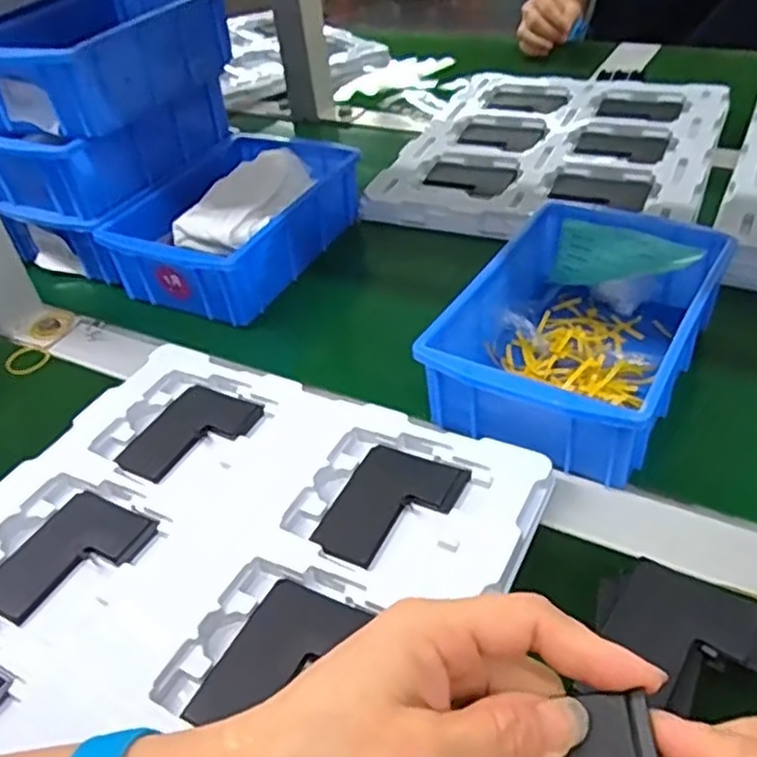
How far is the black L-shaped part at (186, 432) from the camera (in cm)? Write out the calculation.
Edges: (121, 468), (245, 399)
True size: about 8.8 cm
Size in pixels = sqrt((245 - 121)^2 + (468 - 399)^2) = 142 px
Focal length: about 730 px
Depth = focal length * true size / size in pixels = 730 * 8.8 / 142 = 45.2 cm
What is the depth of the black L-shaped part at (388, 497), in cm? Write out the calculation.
Edges: (423, 457), (351, 564)
True size: about 7.0 cm
Size in pixels = sqrt((423 - 351)^2 + (564 - 457)^2) = 129 px
Depth = focal length * true size / size in pixels = 730 * 7.0 / 129 = 39.6 cm
